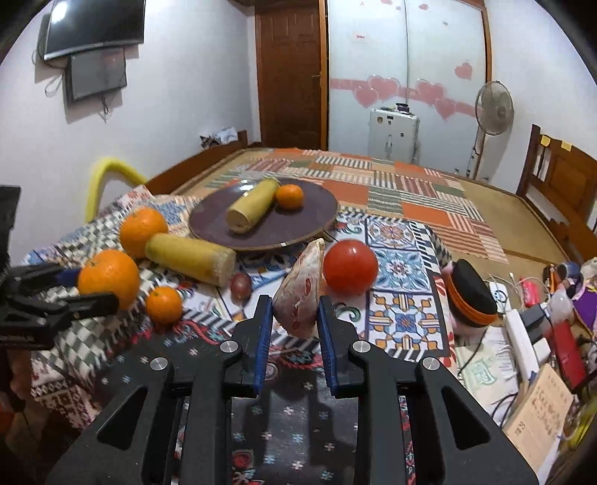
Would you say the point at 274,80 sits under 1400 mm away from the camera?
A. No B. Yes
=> A
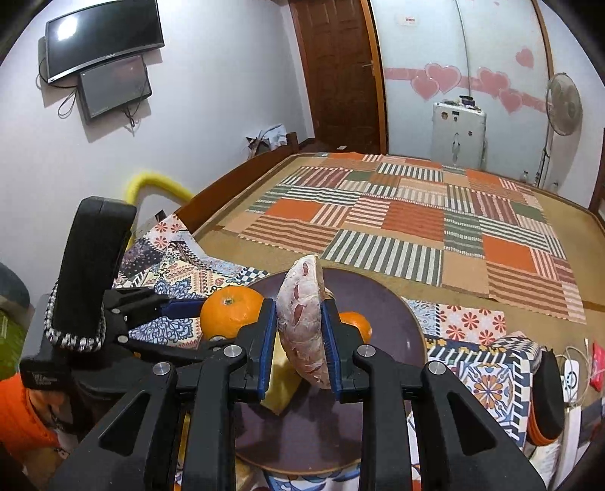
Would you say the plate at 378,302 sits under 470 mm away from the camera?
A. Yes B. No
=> A
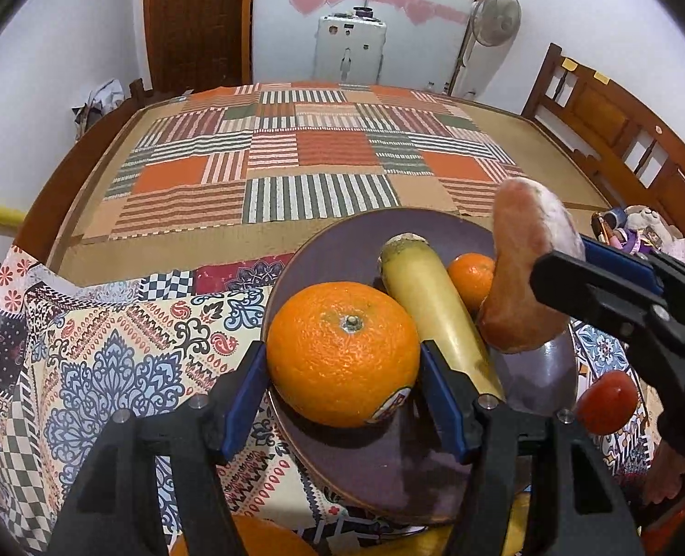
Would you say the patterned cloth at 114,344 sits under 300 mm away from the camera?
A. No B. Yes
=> B
